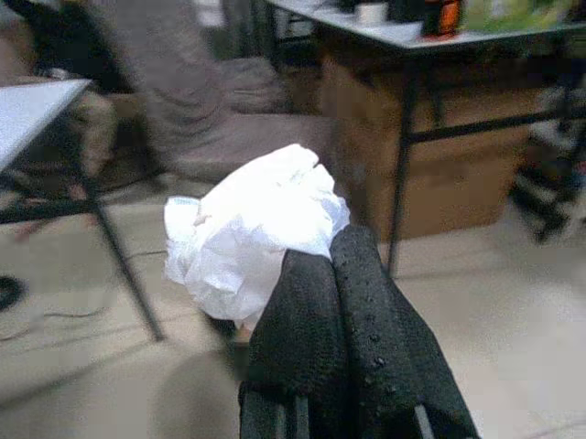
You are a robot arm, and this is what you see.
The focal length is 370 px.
Tell me the distance from the viewpoint to the crumpled white tissue at [252, 228]. Roughly is fine. Tell me briefly.
Depth: 10 cm.

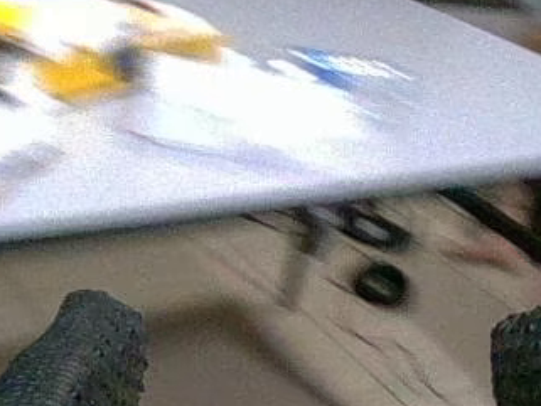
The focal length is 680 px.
Tell me the distance from the viewpoint to the trash at [73, 76]. Roughly is fine. Tell me briefly.
Depth: 47 cm.

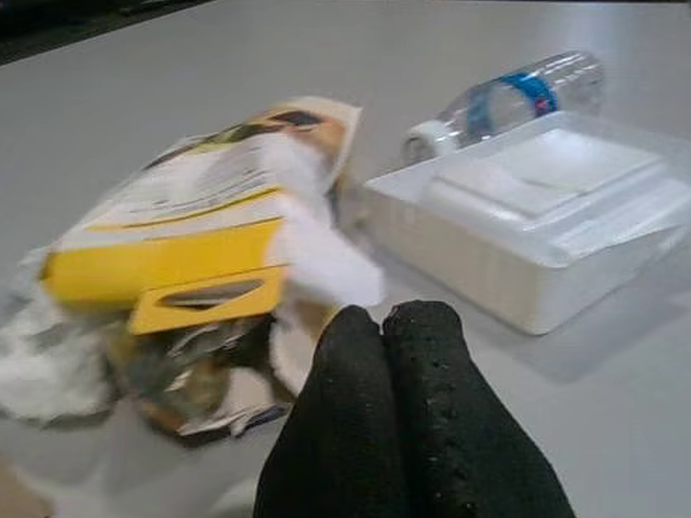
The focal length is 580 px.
Tell me the distance from the viewpoint to the carton at [185, 227]. Roughly is fine. Tell me briefly.
Depth: 18 cm.

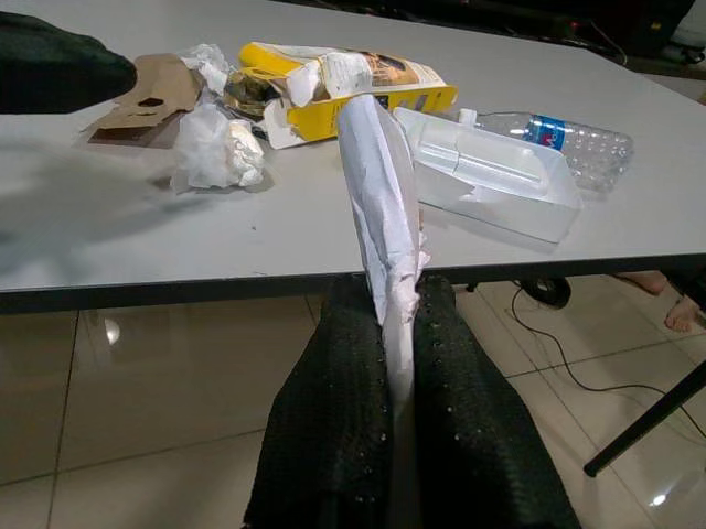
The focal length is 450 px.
Tell me the distance from the viewpoint to pixel [132, 168]. Roughly is fine. Tell me briefly.
Depth: 29 cm.

